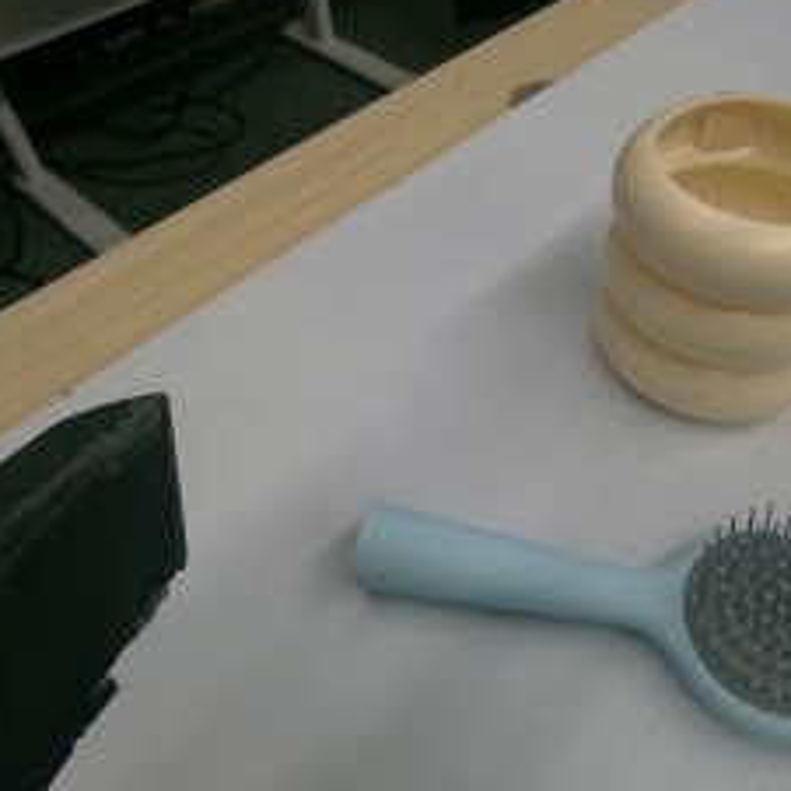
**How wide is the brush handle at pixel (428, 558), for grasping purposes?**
I'd put it at 2.3 cm.

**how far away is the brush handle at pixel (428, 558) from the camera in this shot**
Approximately 25.6 cm.

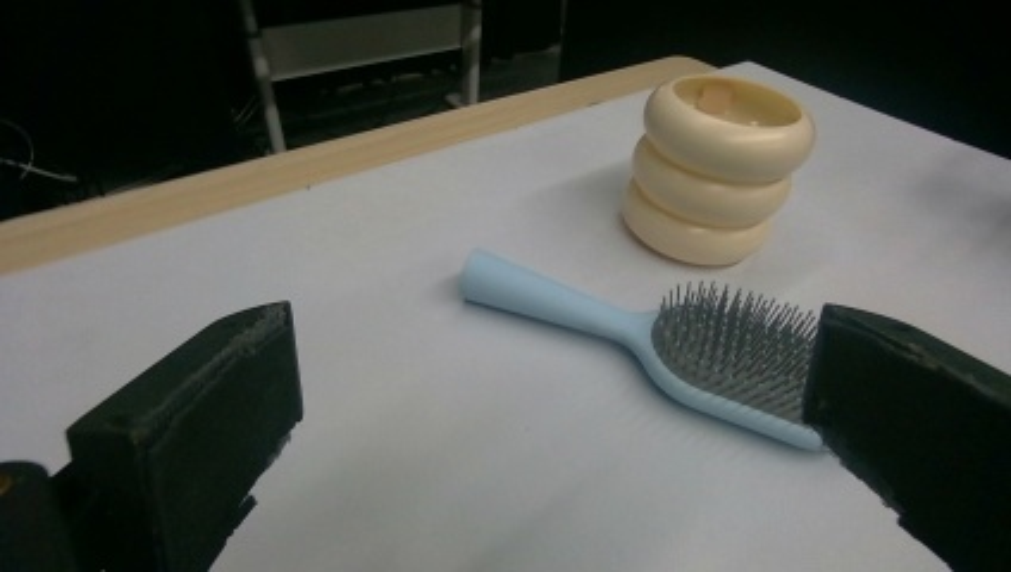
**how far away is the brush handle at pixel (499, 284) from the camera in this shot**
Approximately 29.5 cm.

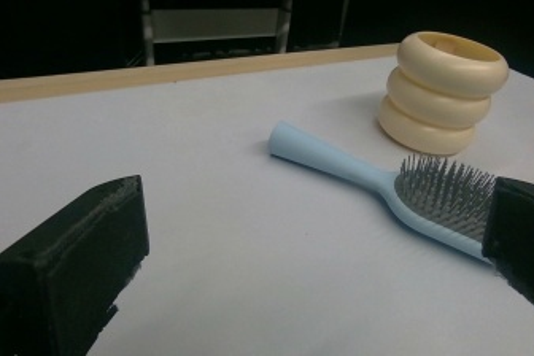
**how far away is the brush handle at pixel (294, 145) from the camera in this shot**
Approximately 29.7 cm.

